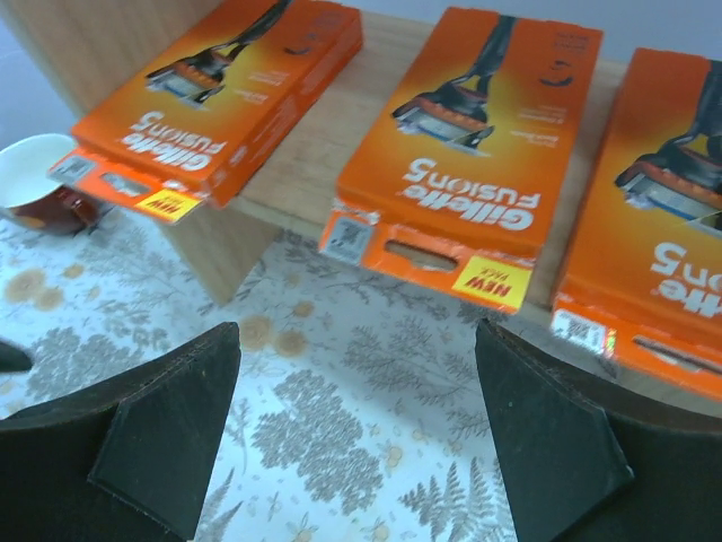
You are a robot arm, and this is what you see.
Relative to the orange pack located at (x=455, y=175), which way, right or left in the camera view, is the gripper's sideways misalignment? Left.
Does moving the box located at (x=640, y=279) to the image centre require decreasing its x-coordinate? Yes.
